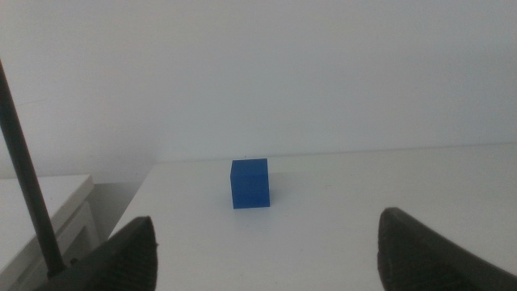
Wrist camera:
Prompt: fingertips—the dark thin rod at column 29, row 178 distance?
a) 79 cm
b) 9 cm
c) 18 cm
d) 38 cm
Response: d)

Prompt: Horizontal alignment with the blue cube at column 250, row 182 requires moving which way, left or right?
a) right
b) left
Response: b)

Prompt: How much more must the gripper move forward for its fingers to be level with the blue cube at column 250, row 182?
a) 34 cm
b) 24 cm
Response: a)

